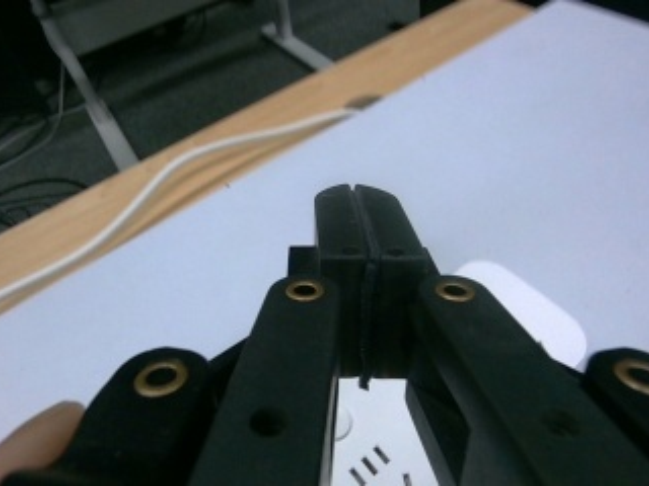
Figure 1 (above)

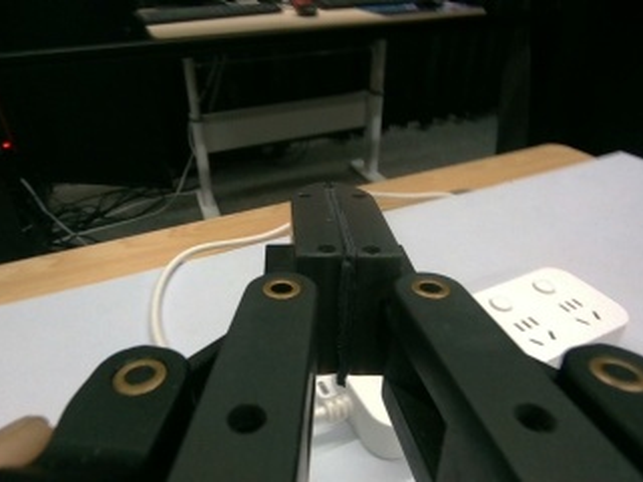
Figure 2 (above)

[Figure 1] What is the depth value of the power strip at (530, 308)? 207 mm
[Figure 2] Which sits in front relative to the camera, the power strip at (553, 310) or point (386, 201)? the power strip at (553, 310)
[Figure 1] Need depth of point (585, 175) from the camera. 298 mm
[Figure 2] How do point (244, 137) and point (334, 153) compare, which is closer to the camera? point (244, 137)
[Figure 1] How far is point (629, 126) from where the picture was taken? 324 mm
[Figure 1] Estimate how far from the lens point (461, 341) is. 64 mm
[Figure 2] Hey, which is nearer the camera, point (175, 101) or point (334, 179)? point (175, 101)
